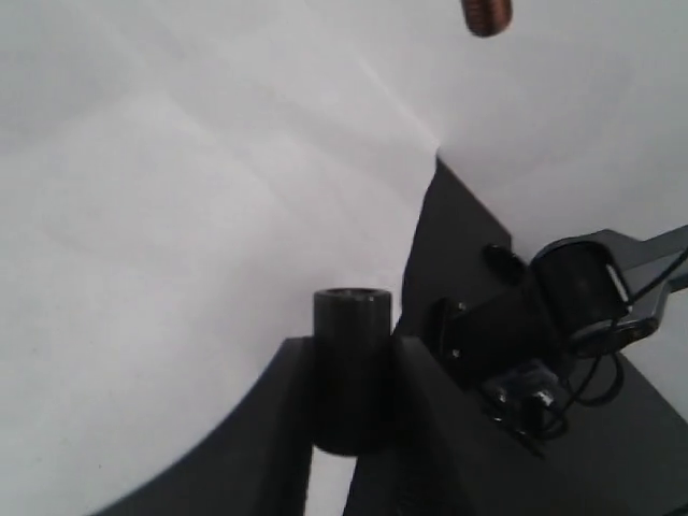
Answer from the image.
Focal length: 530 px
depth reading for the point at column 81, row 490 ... 9.9in.
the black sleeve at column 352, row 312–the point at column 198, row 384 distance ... 9.4in.
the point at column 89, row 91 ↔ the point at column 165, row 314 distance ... 6.9in.
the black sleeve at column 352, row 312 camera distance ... 4.4in.
